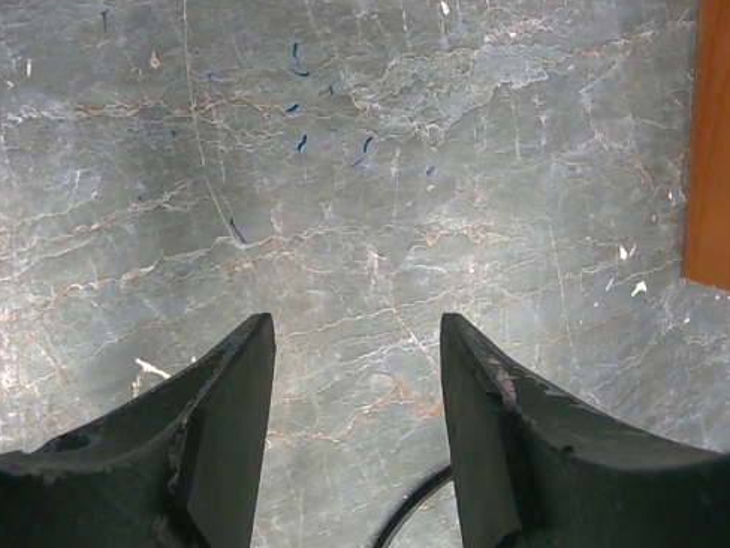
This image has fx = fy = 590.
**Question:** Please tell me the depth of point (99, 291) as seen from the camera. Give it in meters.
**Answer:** 0.210m.

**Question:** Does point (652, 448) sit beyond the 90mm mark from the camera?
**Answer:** No.

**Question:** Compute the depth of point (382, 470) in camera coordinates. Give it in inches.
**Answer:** 10.9in.

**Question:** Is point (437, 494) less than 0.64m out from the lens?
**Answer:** Yes.

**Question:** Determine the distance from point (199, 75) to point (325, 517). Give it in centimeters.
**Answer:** 19.7cm.

